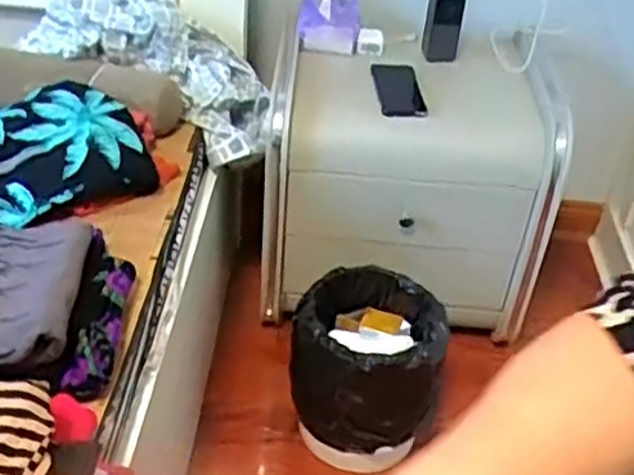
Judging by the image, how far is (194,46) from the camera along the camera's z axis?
1.515 meters

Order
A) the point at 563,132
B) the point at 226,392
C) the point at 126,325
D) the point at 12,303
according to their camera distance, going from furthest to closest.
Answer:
the point at 226,392 > the point at 563,132 > the point at 126,325 > the point at 12,303

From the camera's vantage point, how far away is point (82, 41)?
1.412 meters

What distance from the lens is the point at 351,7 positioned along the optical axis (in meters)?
1.709

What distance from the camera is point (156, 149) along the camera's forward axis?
4.228ft

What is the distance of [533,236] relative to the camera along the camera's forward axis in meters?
1.545

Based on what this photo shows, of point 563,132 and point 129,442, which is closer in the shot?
point 129,442

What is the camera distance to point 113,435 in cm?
82.8

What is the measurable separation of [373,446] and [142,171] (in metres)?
0.546

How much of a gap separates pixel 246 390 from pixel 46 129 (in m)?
0.645

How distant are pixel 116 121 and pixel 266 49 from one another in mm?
758

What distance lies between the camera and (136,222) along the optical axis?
3.798 feet

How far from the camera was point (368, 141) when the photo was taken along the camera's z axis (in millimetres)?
1509

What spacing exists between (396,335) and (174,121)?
20.97 inches

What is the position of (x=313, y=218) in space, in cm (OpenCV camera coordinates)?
(-0.7, -3.5, 151.7)

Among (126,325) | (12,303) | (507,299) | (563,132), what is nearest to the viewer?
(12,303)

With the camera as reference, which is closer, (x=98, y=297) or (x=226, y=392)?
(x=98, y=297)

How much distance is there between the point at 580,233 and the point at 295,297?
67.2cm

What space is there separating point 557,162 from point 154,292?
2.541 feet

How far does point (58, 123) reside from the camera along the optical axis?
46.92 inches

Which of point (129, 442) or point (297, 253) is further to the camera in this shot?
point (297, 253)

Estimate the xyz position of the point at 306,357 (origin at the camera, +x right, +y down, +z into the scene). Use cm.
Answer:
(-1.6, 18.4, 123.5)

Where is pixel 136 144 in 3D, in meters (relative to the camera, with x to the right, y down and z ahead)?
(-0.266, -0.137, 1.181)
